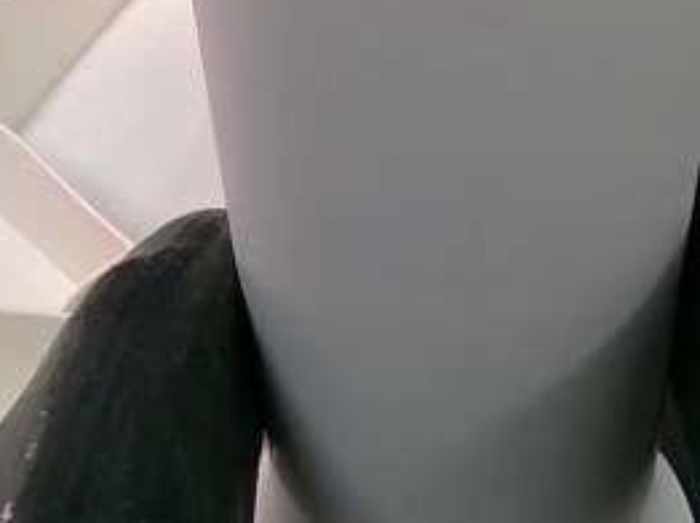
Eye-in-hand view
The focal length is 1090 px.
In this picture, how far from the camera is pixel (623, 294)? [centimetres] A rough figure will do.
Roughly 7 centimetres.
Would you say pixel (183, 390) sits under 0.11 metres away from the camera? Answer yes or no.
Yes.
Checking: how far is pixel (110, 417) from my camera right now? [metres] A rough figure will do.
Roughly 0.06 metres.
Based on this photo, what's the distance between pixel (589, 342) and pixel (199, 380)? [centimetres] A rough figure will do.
Roughly 3 centimetres.
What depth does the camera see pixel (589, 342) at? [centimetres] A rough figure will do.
Roughly 8 centimetres.
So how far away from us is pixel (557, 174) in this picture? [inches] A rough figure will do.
Roughly 3 inches.
